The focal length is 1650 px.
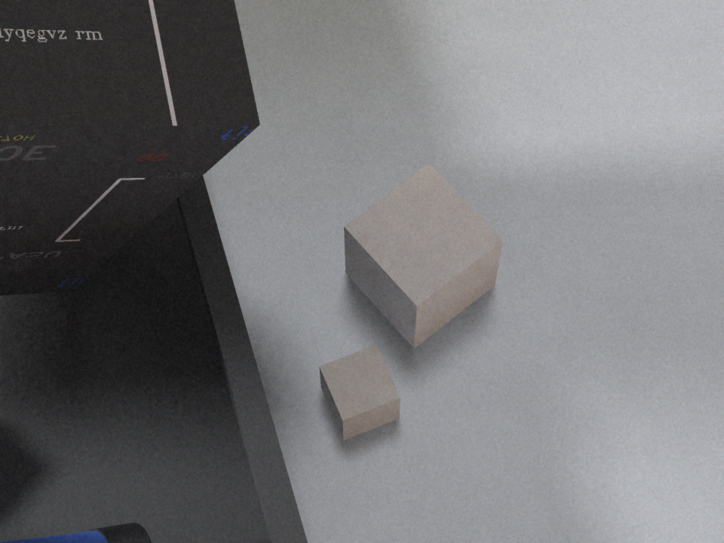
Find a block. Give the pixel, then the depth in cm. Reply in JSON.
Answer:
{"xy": [360, 392], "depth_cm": 68.2}

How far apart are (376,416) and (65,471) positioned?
13.3cm

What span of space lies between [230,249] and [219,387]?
6.7 cm

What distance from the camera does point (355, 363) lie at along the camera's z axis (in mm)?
687

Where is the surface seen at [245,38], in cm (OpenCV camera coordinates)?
(-5.5, -11.1, 78.3)

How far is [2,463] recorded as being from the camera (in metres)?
0.69

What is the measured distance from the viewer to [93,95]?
1.785 feet

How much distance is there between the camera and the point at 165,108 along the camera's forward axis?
1.825 feet

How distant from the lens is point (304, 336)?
2.363ft

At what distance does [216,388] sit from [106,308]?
6.2cm

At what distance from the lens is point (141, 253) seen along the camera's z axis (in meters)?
0.73

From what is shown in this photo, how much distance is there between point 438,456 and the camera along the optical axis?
0.70 m

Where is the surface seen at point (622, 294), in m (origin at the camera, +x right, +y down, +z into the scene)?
(0.115, 0.010, 0.728)

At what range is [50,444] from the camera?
69.7 cm

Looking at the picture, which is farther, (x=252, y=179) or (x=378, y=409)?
(x=252, y=179)

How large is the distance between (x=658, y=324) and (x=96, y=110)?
0.29m

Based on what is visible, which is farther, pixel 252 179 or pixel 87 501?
pixel 252 179

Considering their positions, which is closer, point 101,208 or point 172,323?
point 101,208
